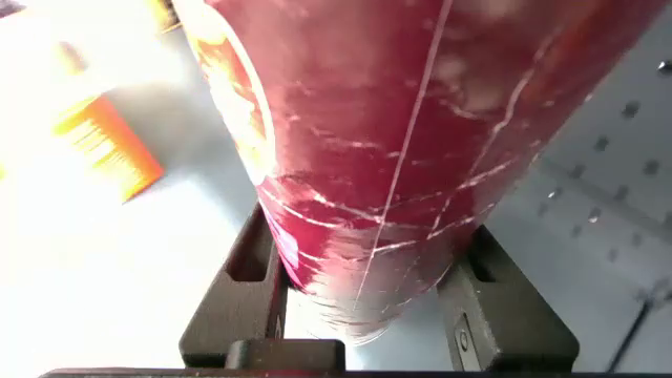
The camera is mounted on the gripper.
<question>What's the distance to the surface at (182,130) from the camera position in cm? Tell me briefly.</question>
<answer>It's roughly 37.5 centimeters from the lens.</answer>
<question>In terms of depth, which comes first from the camera: the surface at (611,255) or the orange box at (105,147)? Tell me briefly.</question>
<answer>The surface at (611,255), by the look of it.</answer>
<question>depth from camera for the surface at (33,172)
[cm] Tell me briefly.</question>
<answer>I'd estimate 35.8 centimeters.</answer>
<question>So how far away from us is the surface at (168,103) in this picture in cm? Tell me briefly.</question>
<answer>Estimated at 39.8 centimeters.</answer>
<question>distance from the surface at (611,255) to the orange box at (105,147) in cm? Tell me briefly.</question>
<answer>About 39.1 centimeters apart.</answer>
<question>What's the distance from my viewpoint to the surface at (209,152) in cm? Tell me briefly.</question>
<answer>The camera is 35.6 centimeters from the surface at (209,152).</answer>
<question>Could you check which is nearer to the camera, the surface at (66,339) or the surface at (96,254)? Tell me briefly.</question>
<answer>That would be the surface at (66,339).</answer>
